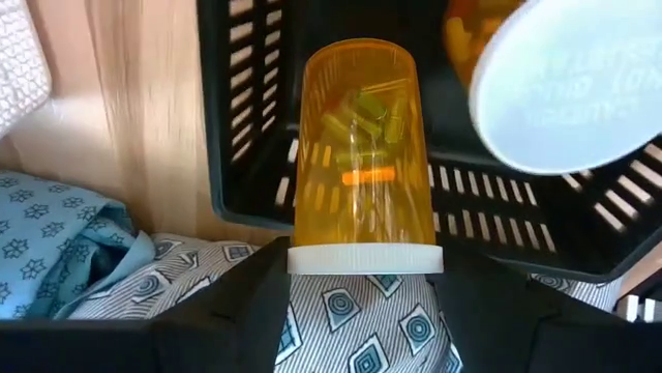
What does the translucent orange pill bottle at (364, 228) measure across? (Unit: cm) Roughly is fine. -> Around 4 centimetres across.
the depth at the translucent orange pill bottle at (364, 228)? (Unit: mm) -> Roughly 82 millimetres from the viewpoint.
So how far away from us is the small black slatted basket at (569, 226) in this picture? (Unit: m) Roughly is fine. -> It's about 0.14 metres away.
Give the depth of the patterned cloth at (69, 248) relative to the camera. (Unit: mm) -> That's 161 millimetres.
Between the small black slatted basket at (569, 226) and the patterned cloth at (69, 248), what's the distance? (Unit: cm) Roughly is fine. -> The distance is about 23 centimetres.
